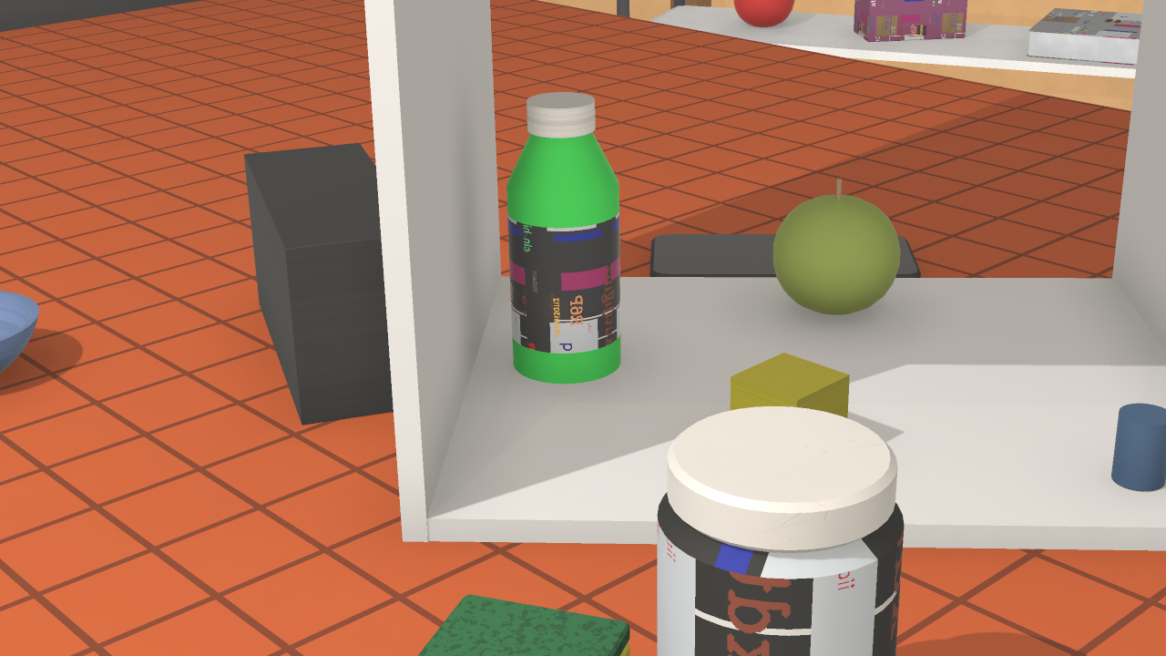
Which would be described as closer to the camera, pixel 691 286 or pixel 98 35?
pixel 691 286

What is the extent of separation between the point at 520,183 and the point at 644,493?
0.513 feet

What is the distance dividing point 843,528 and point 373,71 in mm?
232

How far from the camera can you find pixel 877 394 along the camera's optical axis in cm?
69.6

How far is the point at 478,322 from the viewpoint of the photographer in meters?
0.75

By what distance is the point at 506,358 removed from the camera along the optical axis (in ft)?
2.43

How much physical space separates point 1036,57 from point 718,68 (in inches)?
24.01

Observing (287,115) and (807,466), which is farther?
(287,115)

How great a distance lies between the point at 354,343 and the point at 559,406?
95 millimetres

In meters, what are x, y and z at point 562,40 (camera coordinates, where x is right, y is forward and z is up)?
(-0.019, 1.456, 0.265)

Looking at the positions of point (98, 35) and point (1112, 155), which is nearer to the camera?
point (1112, 155)

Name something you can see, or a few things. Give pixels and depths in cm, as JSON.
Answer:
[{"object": "block", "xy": [322, 277], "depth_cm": 67.9}, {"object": "cap", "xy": [1140, 447], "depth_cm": 60.2}]

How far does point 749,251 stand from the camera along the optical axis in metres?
0.88

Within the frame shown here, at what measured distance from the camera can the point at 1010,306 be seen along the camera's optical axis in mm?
791

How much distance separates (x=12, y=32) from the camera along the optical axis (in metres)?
1.54

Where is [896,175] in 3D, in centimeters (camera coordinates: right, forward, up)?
(20.7, 103.8, 10.1)

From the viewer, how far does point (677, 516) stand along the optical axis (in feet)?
1.43

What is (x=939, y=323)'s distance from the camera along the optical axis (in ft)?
2.53
